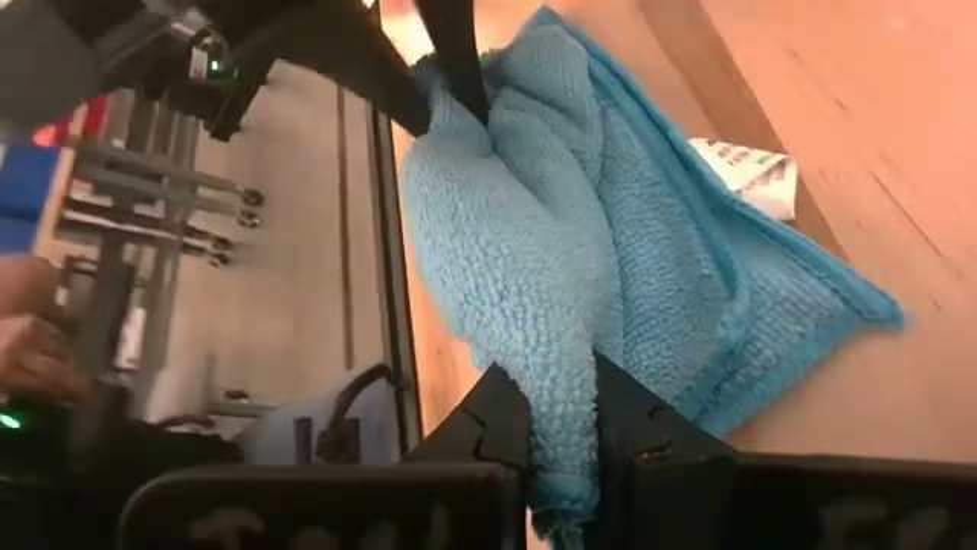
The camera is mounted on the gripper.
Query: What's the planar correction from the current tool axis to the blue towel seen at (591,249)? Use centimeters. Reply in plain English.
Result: You'd go 1.0 cm right and 2.5 cm up.
